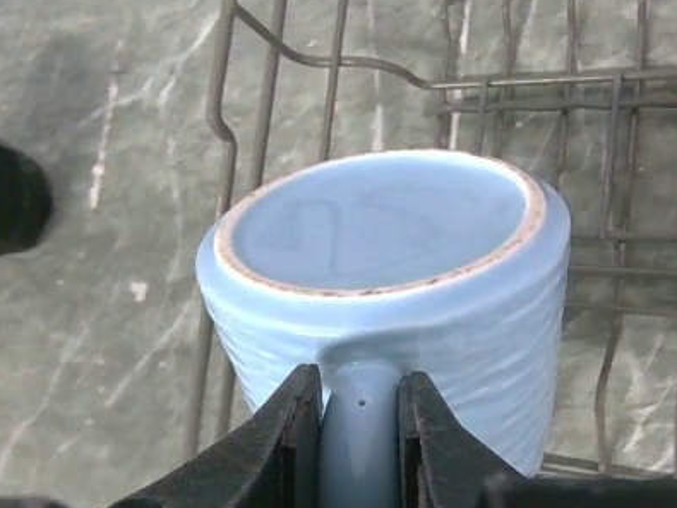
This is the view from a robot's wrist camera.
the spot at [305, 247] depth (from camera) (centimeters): 19.3
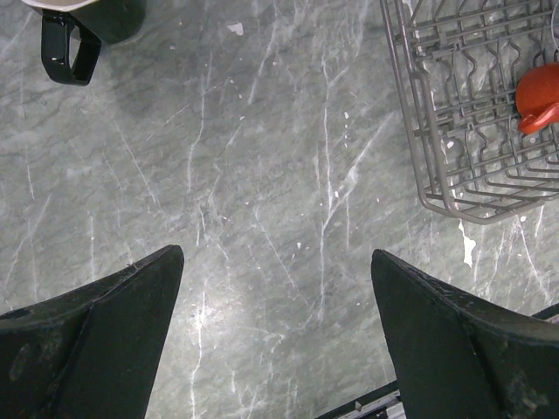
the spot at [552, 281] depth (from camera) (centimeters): 44.3
